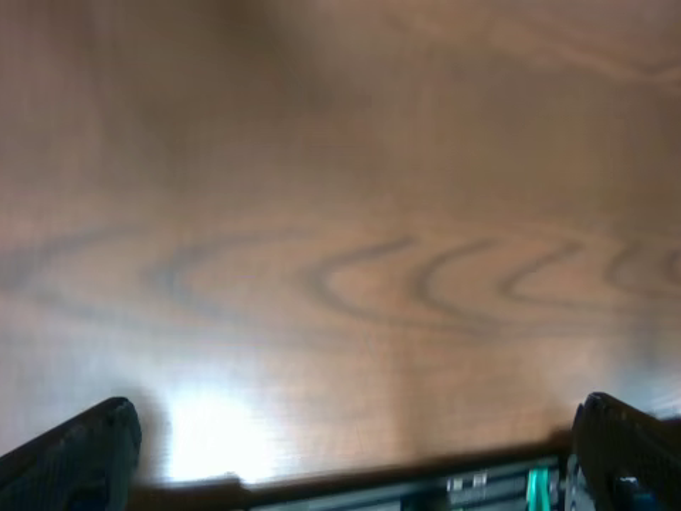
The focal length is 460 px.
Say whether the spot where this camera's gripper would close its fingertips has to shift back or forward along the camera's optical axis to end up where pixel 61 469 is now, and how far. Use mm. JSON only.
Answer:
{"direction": "back", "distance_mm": 21}

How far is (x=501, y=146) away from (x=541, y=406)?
26.1 centimetres

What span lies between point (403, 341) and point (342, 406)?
7.5 cm

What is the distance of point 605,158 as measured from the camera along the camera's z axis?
1.563 feet

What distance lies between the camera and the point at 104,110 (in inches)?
12.55

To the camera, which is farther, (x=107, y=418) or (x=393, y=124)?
(x=393, y=124)

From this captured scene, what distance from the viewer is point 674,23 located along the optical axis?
1.672 feet

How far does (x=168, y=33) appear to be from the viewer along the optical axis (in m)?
0.331

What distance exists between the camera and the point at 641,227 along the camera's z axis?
19.60 inches

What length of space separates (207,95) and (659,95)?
0.490 meters

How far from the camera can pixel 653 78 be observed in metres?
0.500

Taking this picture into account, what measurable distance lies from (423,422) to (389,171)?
0.223 m

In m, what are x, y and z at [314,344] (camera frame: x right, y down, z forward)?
(-0.021, 0.071, 0.372)

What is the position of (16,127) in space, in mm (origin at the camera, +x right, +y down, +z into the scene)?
(-208, -83, 302)

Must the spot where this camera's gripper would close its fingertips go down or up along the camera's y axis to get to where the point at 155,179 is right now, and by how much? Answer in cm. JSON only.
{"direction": "up", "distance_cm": 8.8}

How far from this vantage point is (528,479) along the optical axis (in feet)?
1.410

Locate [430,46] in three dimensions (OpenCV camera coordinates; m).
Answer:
(0.080, -0.185, 0.403)

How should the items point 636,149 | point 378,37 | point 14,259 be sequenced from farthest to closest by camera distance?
1. point 636,149
2. point 378,37
3. point 14,259

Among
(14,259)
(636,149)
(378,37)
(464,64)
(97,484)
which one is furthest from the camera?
(636,149)

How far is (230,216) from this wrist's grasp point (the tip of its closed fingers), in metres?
0.274

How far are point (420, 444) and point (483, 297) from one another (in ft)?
0.476

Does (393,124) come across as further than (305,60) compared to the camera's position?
Yes

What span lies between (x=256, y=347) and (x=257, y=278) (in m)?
0.052

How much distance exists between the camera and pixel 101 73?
1.043 feet

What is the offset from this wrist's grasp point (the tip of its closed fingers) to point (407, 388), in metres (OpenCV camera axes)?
(0.057, 0.082, 0.307)

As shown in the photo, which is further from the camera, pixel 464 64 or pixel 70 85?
pixel 464 64

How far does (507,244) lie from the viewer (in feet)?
1.426
